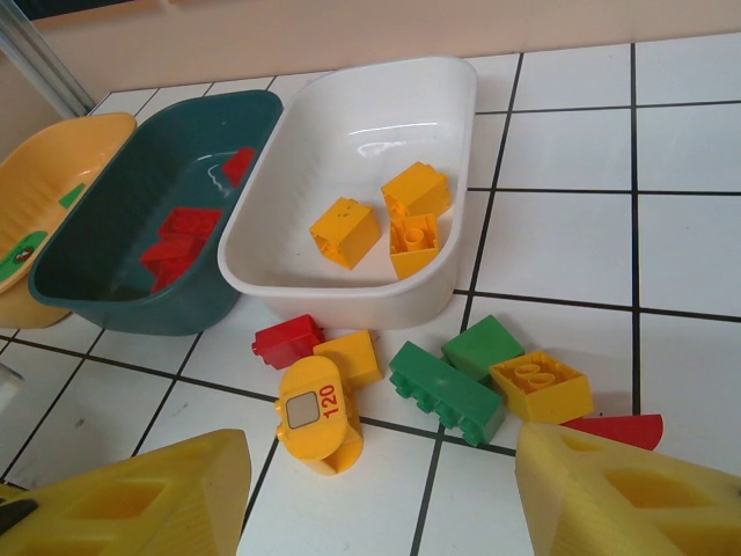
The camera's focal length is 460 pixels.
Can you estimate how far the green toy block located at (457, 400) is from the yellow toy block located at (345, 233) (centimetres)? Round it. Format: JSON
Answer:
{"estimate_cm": 15}
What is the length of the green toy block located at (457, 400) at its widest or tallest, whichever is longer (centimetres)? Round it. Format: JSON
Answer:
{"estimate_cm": 7}
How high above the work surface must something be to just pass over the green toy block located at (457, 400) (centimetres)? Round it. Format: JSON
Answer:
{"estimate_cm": 3}
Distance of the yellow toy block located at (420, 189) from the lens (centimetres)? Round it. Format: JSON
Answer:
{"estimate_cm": 34}
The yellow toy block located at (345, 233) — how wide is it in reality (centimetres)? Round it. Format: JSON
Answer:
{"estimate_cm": 5}
